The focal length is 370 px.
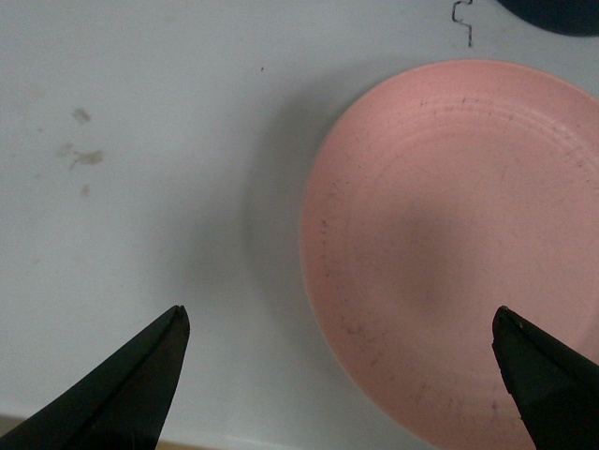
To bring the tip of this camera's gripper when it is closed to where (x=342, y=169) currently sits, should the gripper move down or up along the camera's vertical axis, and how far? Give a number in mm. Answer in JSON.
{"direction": "up", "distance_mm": 58}

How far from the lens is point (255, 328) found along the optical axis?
207 mm

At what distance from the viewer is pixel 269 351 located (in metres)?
0.204

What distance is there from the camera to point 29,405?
0.619ft

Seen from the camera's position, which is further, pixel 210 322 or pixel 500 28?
pixel 500 28

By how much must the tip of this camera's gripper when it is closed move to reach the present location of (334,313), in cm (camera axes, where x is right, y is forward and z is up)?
(1.0, 9.8, -2.3)

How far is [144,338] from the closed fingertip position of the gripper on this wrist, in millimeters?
47

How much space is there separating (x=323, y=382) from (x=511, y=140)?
0.197 meters

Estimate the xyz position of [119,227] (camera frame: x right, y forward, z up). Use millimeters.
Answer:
(-105, 217, 2)

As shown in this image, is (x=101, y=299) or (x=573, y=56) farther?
(x=573, y=56)

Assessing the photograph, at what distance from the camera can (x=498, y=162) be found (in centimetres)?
24.3

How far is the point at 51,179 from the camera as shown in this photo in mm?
221

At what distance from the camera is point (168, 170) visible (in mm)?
228

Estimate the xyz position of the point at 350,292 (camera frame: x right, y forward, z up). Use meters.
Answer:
(0.029, 0.210, -0.035)

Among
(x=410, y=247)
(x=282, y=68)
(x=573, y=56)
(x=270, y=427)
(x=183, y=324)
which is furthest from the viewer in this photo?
(x=573, y=56)

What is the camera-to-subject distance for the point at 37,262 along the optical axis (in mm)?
208

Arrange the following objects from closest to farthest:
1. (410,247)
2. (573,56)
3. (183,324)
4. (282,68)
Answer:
(183,324) → (410,247) → (282,68) → (573,56)

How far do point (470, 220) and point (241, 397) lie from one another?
0.554 feet

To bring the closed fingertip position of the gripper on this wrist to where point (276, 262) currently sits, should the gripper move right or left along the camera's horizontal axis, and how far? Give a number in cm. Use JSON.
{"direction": "left", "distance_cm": 2.2}

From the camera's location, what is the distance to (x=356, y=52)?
260 mm

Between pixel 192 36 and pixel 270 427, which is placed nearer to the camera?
pixel 270 427

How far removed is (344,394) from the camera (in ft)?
0.657

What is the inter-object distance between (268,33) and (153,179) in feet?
0.430

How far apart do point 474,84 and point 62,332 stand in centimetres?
28.8

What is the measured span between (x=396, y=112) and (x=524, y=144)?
91 mm

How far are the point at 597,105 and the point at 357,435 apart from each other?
25.1 cm

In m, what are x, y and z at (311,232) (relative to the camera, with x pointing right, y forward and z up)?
(0.007, 0.208, -0.001)
